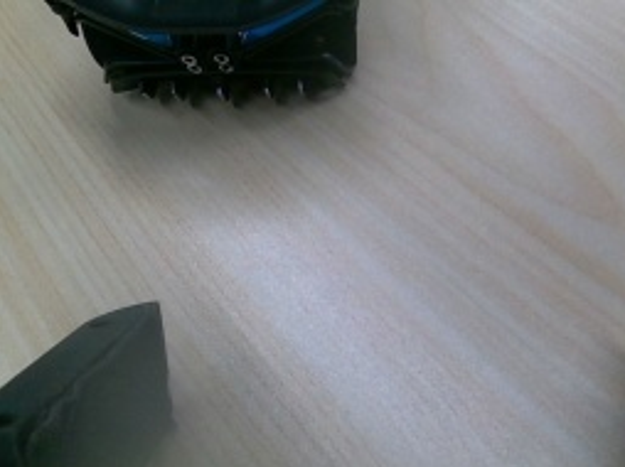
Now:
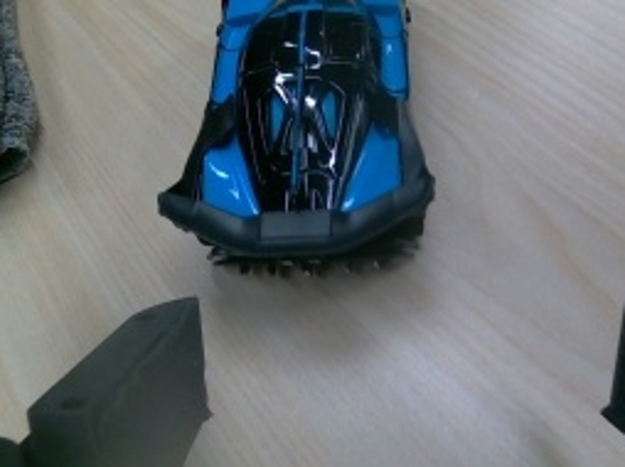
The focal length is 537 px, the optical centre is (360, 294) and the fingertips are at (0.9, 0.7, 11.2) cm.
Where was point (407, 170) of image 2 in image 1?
out of view
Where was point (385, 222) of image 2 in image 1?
[305, 3]
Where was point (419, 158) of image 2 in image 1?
out of view
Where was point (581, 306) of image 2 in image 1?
[533, 141]
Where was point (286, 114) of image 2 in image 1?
out of view
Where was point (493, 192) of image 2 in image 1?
[437, 30]
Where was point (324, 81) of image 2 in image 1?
out of view
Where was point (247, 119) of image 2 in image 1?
out of view
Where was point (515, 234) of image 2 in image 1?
[460, 71]
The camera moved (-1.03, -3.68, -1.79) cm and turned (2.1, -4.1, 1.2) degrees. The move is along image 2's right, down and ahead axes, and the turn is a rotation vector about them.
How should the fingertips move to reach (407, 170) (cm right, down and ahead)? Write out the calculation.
In image 1: out of view, so can't triangulate
Depth ≈ 13.7 cm
Right of the camera = (x - centre x) × depth / focal length = (407 - 360) × 13.7 / 537 = 1.2 cm
Down from the camera = (y - centre y) × depth / focal length = (170 - 294) × 13.7 / 537 = -3.2 cm
Offset = (right, down, depth) - fingertips = (1.2, -3.2, 13.7) - (0.9, 0.7, 11.2) = (0.3, -3.9, 2.5) cm
Between the fingers? no
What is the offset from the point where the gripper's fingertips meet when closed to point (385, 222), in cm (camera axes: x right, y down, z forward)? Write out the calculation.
In image 1: (305, 3)
Lens distortion: small
Without the rotation = (305, 3) rotated by (-2.1, 4.1, -1.2) degrees = (339, 30)
Parallax in y = 30 - 222 = -192 px
Pixels from centre = 30 - 294 = -264 px
Depth = (focal length × move down - pixels from centre × move ahead) / parallax = (537 × (-3.68) - (-264) × (-1.79)) / (-192) = (-1976.16 - 472.56) / (-192) = -2448.72 / (-192) = 12.8 cm
Right of the camera = (x - centre x) × depth / focal length = (385 - 360) × 12.8 / 537 = 0.6 cm
Down from the camera = (y - centre y) × depth / focal length = (222 - 294) × 12.8 / 537 = -1.7 cm
Offset = (right, down, depth) - fingertips = (0.6, -1.7, 12.8) - (0.9, 0.7, 11.2) = (-0.3, -2.4, 1.6) cm
Between the fingers? no
